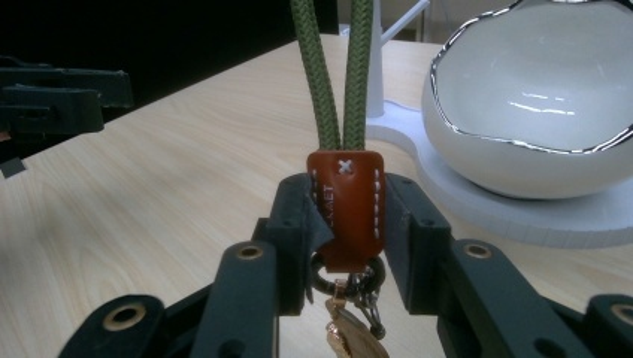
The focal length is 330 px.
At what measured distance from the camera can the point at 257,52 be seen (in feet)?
2.215

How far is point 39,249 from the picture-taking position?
26.0 cm

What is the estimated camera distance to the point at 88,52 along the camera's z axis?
48.9 cm

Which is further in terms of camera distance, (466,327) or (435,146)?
(435,146)

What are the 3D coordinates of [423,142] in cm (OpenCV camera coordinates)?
(9.1, -3.1, 27.4)

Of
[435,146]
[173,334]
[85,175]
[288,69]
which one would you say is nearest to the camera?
[173,334]

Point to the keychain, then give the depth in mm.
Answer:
(345, 202), 84 mm

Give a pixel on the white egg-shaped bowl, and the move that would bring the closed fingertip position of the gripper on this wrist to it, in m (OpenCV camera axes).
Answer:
(536,105), offset (0.153, -0.060, 0.123)

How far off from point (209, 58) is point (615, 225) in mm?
620

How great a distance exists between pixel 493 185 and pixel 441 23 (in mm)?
1595

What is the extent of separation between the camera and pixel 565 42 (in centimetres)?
21.1

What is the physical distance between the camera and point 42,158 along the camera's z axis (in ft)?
1.265

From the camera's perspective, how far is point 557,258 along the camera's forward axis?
18.8 centimetres

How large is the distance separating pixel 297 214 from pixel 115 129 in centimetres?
44.5

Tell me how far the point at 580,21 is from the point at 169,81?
0.572 m

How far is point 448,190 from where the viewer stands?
0.744 feet

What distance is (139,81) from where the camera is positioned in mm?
544

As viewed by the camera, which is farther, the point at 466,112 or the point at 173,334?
the point at 466,112

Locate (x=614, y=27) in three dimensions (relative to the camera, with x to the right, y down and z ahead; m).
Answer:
(0.173, -0.088, 0.188)
